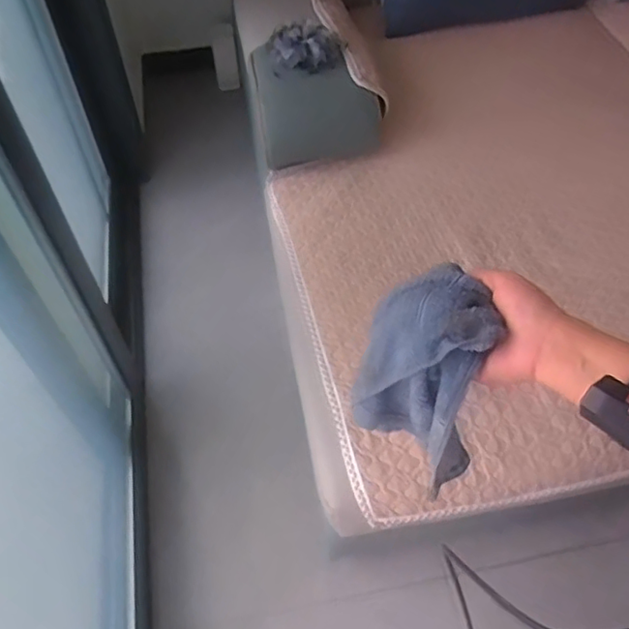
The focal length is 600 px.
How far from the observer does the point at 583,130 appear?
1.403 meters

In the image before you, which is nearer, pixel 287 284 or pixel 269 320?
pixel 287 284

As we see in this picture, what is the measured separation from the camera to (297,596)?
125.4 cm

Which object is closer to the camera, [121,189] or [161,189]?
[121,189]

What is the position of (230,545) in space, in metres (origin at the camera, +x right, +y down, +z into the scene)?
(-0.183, 0.505, 1.316)

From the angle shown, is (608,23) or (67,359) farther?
(608,23)

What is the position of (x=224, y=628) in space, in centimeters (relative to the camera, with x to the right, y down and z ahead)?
(-18.2, 63.8, 122.3)

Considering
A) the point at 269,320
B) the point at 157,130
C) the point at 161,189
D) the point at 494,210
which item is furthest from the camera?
the point at 157,130

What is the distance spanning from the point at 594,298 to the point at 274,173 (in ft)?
2.387

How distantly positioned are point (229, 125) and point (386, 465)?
5.284 ft

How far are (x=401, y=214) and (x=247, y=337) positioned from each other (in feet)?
1.747

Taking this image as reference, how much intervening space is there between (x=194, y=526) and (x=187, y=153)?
1.338m

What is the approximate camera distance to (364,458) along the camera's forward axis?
0.942 metres

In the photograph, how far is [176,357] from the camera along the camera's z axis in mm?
1531

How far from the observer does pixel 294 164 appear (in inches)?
55.27

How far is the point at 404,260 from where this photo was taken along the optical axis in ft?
3.872

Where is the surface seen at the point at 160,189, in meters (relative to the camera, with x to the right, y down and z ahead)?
(-0.518, -0.420, 2.018)

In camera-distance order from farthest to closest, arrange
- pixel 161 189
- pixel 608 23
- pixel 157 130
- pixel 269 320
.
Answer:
pixel 157 130 → pixel 161 189 → pixel 608 23 → pixel 269 320

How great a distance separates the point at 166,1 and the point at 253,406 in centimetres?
145.9

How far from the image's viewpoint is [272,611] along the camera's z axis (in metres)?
1.242

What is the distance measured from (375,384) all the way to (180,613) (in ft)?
3.040

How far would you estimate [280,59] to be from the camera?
134.2 cm

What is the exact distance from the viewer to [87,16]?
5.002 ft
